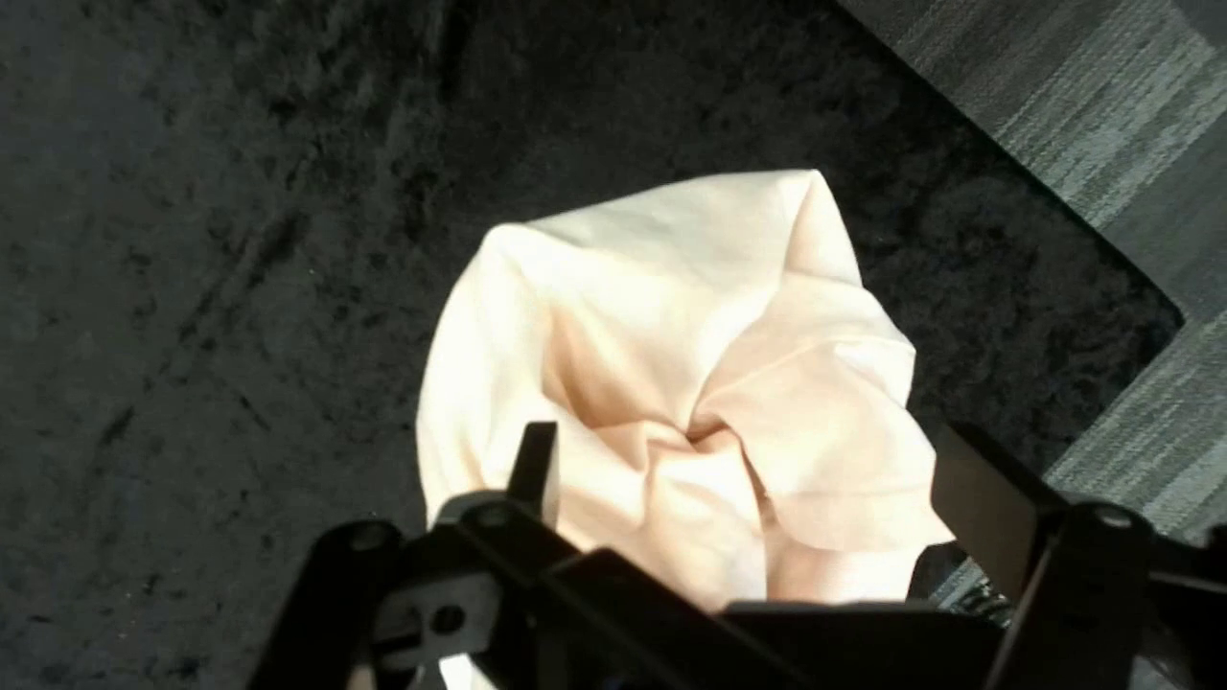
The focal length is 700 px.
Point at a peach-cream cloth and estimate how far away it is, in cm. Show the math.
Location: (662, 319)
Edge pixels: (418, 411), (909, 380)
Apparent size = sqrt((909 - 418)**2 + (411 - 380)**2) = 492 px
Real size ~ 16.6 cm
Depth = focal length * real size / apparent size = 700 * 16.6 / 492 = 23.6 cm
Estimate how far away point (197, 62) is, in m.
0.261
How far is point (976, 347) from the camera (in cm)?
27.8
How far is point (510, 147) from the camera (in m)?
0.268
